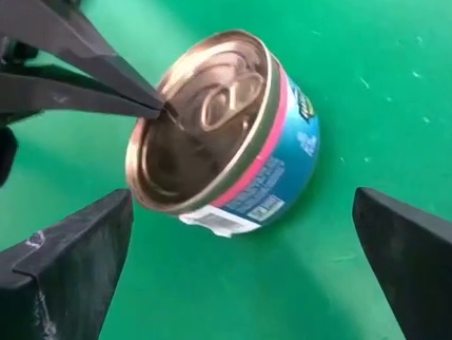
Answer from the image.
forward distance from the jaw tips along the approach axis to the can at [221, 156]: 0.027 m.
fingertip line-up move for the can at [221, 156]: Left by 0.009 m, up by 0.006 m.
